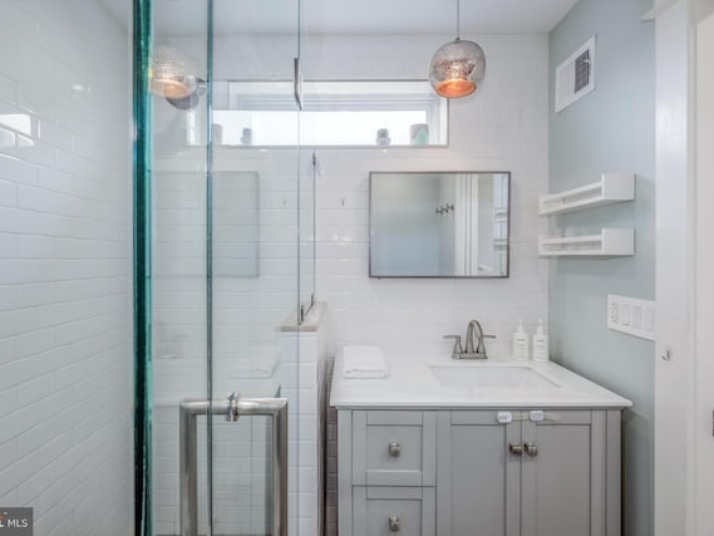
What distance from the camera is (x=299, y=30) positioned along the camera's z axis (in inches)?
60.2

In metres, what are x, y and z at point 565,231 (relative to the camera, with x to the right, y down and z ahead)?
(1.02, -0.18, 1.94)

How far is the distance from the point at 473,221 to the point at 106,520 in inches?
76.0

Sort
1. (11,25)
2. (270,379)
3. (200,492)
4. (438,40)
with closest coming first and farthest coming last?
(11,25)
(200,492)
(270,379)
(438,40)

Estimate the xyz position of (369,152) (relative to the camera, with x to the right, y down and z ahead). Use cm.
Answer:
(6, -61, 207)

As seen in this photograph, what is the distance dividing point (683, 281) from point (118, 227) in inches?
57.3

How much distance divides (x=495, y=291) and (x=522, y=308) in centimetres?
17

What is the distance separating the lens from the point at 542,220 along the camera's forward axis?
208 cm

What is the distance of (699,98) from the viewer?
1171mm

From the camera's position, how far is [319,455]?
1.47 meters

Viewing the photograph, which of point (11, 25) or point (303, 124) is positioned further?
point (303, 124)

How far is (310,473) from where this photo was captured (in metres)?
1.32

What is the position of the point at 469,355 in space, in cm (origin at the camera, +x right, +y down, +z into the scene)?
(57, 44, 199)

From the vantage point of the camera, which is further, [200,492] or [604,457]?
[604,457]

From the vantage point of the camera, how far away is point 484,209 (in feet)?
6.69

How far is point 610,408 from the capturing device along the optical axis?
1409 mm

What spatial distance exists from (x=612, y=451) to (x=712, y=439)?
0.30 meters

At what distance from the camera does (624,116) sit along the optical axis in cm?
150

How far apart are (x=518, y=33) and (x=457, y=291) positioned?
4.55 ft

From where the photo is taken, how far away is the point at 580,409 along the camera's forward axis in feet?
4.62

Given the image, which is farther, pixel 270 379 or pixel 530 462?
pixel 530 462

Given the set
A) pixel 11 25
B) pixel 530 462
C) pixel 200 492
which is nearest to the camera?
pixel 11 25

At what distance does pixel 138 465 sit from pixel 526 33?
2466 millimetres
